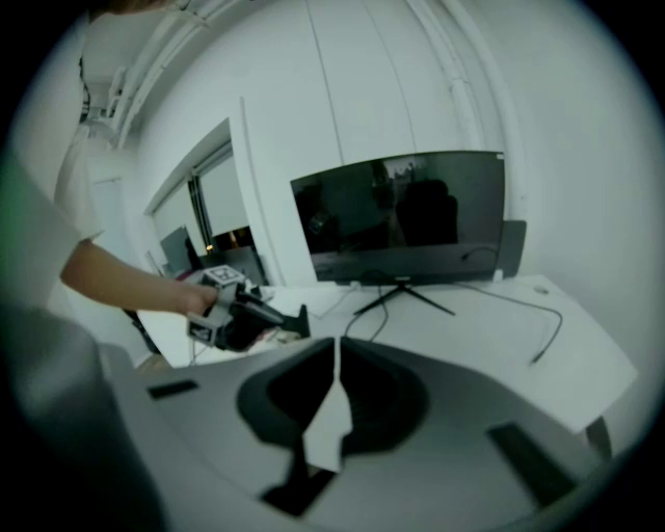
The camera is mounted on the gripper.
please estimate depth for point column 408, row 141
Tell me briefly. About 498 mm.
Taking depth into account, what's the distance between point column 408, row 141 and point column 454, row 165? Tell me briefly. 305 mm or so.
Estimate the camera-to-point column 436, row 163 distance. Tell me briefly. Approximately 314 mm.
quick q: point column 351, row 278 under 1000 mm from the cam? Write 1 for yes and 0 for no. 1
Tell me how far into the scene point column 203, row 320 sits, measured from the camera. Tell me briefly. That's 190 mm.
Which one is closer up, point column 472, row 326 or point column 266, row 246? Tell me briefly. Should be point column 472, row 326.
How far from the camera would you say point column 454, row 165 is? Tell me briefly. 301 mm from the camera.
